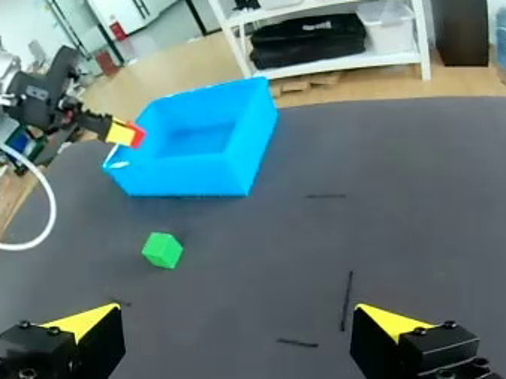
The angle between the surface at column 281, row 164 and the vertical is 90 deg.
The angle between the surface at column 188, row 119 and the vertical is 6 deg.
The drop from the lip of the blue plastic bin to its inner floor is 7.1 centimeters.
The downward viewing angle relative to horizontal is 42 deg.
